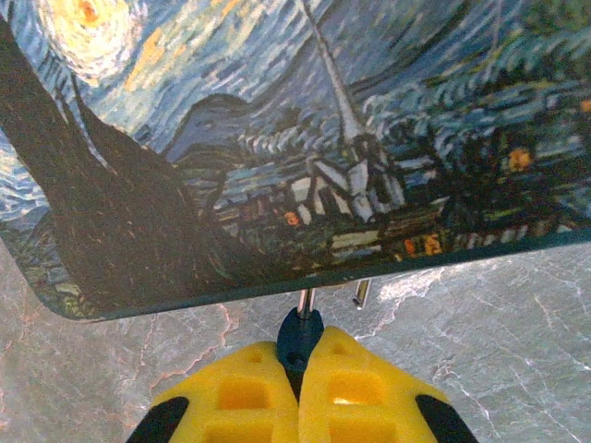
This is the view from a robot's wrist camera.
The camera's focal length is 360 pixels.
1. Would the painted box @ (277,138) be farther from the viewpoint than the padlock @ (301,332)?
no
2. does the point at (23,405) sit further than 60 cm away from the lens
no
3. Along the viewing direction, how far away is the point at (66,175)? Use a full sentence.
The camera is separated from the point at (66,175) by 7.8 cm.
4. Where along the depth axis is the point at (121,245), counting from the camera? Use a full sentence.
The z-distance from the camera to the point at (121,245) is 8.1 cm.
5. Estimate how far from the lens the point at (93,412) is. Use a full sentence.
Relative to the camera, the point at (93,412) sits at a depth of 26.0 cm.
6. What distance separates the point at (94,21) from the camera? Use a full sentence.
Measured from the camera, the point at (94,21) is 6.1 cm away.
